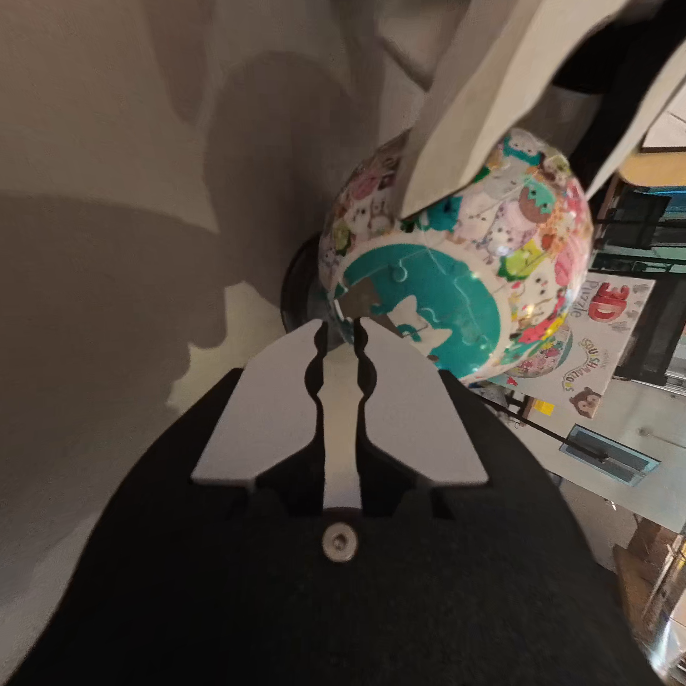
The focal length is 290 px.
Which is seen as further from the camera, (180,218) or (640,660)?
(180,218)

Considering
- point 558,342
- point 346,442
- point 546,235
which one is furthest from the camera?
point 558,342

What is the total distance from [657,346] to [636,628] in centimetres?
610.7

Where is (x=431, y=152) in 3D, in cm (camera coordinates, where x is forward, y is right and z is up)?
(8.0, 2.5, 5.3)

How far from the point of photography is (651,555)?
4.707 metres

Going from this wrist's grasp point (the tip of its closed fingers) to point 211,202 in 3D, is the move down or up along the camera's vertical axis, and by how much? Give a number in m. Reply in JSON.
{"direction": "up", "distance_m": 0.058}

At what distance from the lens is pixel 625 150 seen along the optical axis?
0.132 metres

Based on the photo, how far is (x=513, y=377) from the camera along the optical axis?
454mm

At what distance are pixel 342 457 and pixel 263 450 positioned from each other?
0.847ft

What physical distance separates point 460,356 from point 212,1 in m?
0.174

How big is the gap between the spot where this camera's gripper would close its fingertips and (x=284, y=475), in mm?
88

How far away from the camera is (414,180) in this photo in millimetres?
86

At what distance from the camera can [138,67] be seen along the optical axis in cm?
10.6

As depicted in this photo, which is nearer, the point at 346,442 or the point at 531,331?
the point at 531,331

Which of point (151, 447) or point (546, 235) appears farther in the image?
point (546, 235)

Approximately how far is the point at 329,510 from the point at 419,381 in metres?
0.291

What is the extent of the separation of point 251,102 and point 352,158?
75 mm

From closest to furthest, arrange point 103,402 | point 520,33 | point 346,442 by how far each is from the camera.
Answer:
point 520,33, point 103,402, point 346,442

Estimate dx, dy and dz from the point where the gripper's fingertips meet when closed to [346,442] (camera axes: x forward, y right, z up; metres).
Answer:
(0.159, 0.004, -0.114)

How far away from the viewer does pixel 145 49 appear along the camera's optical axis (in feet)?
0.346

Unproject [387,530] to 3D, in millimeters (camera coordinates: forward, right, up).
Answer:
(51, 8, -33)

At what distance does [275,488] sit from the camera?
6.6cm

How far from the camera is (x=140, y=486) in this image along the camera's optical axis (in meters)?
0.061

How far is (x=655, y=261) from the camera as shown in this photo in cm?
270.5

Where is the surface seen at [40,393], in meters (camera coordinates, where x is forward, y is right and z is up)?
(0.113, -0.119, -0.020)

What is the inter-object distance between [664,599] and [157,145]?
676.7 centimetres

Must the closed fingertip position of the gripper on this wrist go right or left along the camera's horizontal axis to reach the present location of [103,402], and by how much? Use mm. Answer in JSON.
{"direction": "left", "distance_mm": 107}
